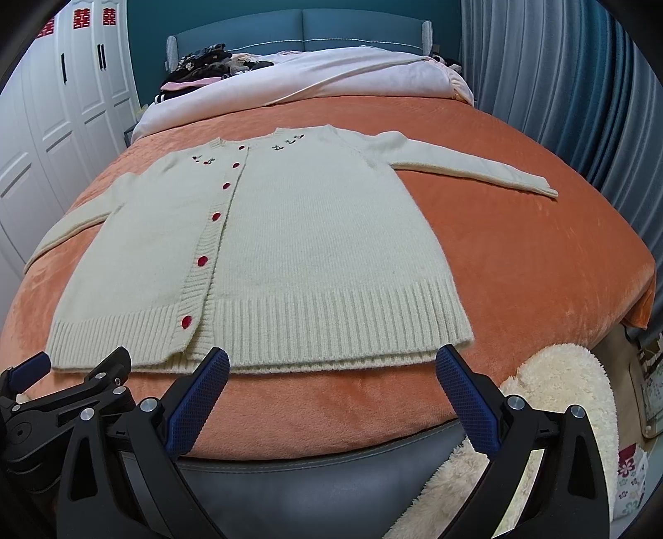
Q: Camera-wise, the point at 431,473 or the cardigan at 307,249, which is closer?
A: the point at 431,473
Q: Less than 400 millimetres between the lens and the point at 208,117? Return a boolean.
A: false
Q: Which is the closer of the two, the point at 397,207 or the point at 214,116?
A: the point at 397,207
Q: Any idea how far the cardigan at 307,249 is from the point at 390,327?
A: ~117 millimetres
Q: Tell me how much more distant the point at 146,101 is than the point at 390,327.
A: ~1137 millimetres
